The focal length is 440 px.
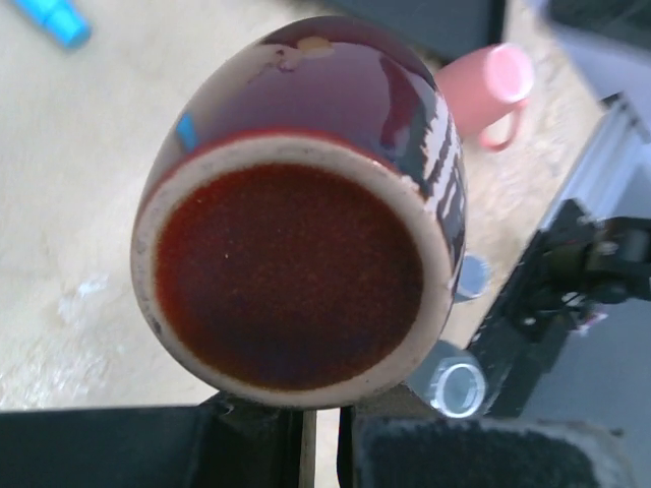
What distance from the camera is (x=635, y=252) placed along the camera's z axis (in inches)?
16.61

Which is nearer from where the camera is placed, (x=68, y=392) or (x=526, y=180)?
(x=68, y=392)

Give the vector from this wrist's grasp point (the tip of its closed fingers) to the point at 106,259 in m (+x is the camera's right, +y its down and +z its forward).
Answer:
(-0.185, -0.012, 0.228)

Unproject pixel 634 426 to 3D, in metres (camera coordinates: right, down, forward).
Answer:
(0.445, 0.264, 0.593)

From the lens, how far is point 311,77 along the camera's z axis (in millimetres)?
62

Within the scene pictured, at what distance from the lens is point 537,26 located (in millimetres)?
582

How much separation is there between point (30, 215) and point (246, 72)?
36.6 centimetres

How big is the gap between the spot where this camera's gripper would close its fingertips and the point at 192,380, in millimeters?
291

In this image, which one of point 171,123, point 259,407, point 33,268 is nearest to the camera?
point 259,407

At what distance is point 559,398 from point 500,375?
0.107 metres

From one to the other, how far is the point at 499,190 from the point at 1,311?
52.0 cm

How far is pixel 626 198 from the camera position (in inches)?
24.44

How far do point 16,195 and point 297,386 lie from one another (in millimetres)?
379

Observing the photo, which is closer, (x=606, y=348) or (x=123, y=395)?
(x=123, y=395)

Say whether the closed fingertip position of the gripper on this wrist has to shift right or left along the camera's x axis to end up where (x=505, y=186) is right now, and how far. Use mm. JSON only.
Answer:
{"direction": "right", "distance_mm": 227}

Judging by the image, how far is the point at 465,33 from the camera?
0.530 meters

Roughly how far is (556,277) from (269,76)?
0.544 metres

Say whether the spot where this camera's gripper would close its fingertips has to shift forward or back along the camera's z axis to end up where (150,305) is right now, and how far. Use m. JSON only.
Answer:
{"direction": "back", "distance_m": 0.084}

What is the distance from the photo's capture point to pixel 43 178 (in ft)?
1.196

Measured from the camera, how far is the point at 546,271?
528 millimetres

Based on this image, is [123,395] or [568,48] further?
[568,48]

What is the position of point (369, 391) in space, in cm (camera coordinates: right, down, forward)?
(0.7, 2.3, 6.7)

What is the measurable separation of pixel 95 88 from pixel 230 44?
0.128 meters

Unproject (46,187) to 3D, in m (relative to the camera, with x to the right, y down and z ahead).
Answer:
(-0.224, -0.045, 0.365)

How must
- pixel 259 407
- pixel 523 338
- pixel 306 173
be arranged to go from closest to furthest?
pixel 306 173, pixel 259 407, pixel 523 338

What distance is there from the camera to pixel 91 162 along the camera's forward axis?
377mm

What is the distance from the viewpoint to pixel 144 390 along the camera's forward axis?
38.0 centimetres
